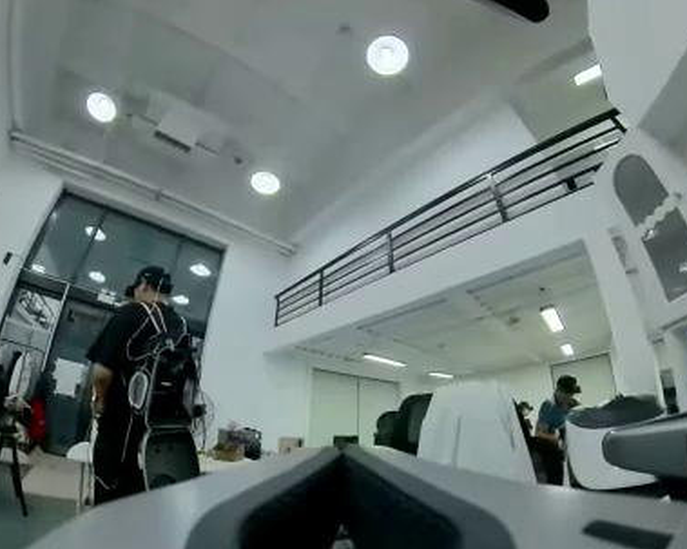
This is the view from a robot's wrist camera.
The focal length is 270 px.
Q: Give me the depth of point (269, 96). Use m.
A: 3.871 metres
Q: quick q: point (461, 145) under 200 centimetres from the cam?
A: No
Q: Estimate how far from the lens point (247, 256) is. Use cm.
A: 557.8 centimetres
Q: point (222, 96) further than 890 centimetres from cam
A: No
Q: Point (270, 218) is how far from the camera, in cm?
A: 590.3 centimetres
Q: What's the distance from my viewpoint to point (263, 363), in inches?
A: 193.8 inches
